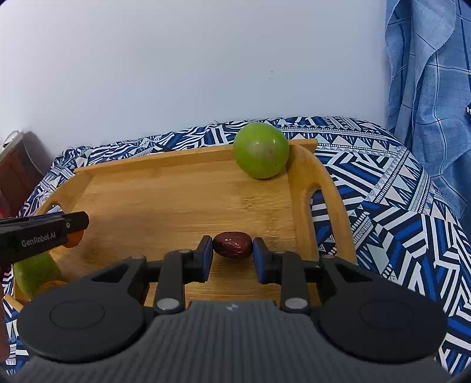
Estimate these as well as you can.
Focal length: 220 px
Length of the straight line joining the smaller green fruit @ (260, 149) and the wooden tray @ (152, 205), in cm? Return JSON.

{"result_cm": 13.2}

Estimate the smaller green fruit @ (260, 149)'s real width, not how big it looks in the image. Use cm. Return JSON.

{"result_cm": 5.8}

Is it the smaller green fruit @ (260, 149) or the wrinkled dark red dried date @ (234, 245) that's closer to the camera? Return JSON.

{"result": "wrinkled dark red dried date"}

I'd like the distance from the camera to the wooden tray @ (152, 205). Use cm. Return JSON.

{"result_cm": 23.4}

